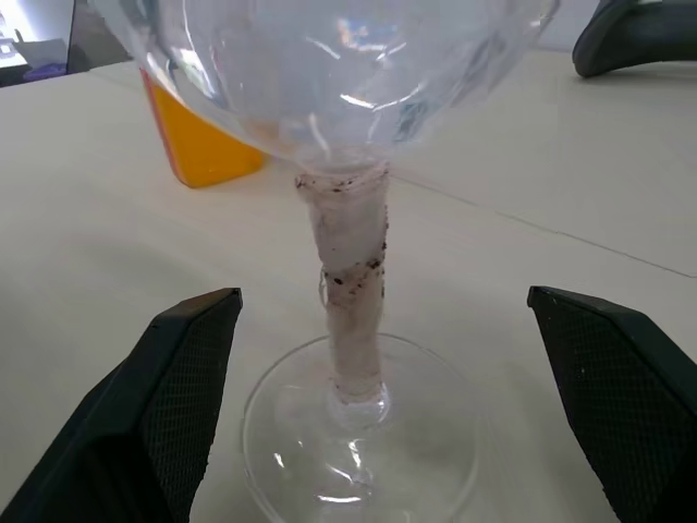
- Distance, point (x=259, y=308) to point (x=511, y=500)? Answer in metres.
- 0.088 metres
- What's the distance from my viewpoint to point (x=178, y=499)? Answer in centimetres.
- 6.5 centimetres
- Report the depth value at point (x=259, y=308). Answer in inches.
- 5.5 inches
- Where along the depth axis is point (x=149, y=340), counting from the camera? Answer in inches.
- 2.7 inches
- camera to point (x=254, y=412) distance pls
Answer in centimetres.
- 11.8 centimetres
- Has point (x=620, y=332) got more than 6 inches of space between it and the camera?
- no
